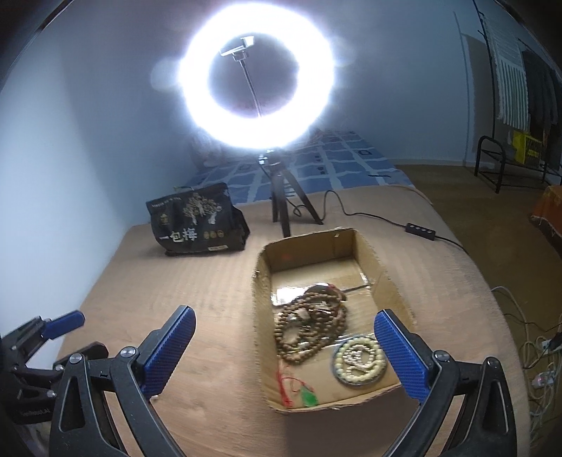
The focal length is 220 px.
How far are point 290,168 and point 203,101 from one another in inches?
23.27

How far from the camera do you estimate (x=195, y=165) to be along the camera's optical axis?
115.6cm

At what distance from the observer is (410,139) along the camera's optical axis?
1392 millimetres

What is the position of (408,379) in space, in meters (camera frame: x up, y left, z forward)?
(-0.054, -0.051, 0.064)

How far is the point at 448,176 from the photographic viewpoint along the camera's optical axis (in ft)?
4.17

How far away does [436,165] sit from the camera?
1.46 m

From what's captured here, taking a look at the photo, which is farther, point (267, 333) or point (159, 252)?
point (159, 252)

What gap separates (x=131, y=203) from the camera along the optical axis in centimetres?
68.2

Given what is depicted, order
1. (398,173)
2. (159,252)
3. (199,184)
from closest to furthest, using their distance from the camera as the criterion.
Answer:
(159,252) → (398,173) → (199,184)

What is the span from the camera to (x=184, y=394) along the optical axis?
0.755 ft

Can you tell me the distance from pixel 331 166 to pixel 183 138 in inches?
33.09

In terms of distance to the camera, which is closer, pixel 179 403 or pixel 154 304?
pixel 179 403

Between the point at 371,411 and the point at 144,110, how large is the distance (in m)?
1.20

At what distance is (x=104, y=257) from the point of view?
0.54m

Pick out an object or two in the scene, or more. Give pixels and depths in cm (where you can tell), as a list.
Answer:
- tripod [285,200]: 41.7 cm
- lit ring light [256,88]
- green pendant [309,399]: 20.4 cm

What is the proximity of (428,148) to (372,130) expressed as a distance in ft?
1.83

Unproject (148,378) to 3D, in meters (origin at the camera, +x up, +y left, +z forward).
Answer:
(-0.049, 0.049, 0.056)

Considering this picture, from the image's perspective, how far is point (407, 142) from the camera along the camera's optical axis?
4.635 feet
